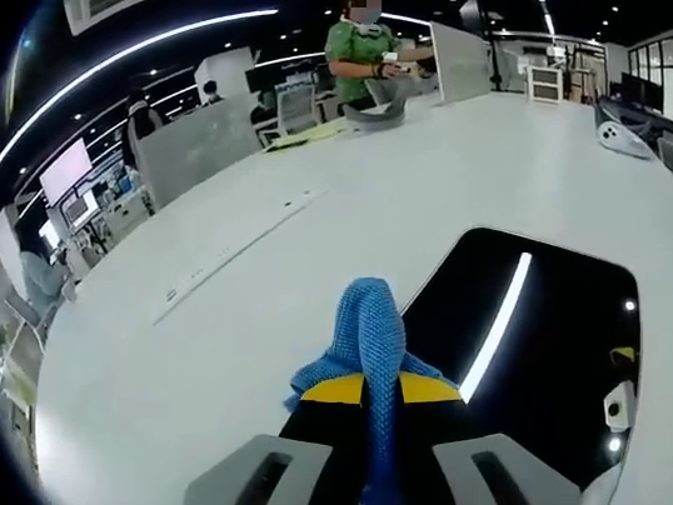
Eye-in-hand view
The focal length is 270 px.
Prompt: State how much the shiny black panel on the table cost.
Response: Can't tell from the photo.

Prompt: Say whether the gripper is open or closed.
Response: The gripper is closed on a piece of blue fabric.

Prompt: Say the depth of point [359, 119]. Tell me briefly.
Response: The camera is 0.622 m from point [359, 119].

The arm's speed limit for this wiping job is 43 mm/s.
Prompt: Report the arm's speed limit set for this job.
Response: The arm's speed limit is 43 mm/s.

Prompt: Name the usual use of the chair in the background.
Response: Sitting on.

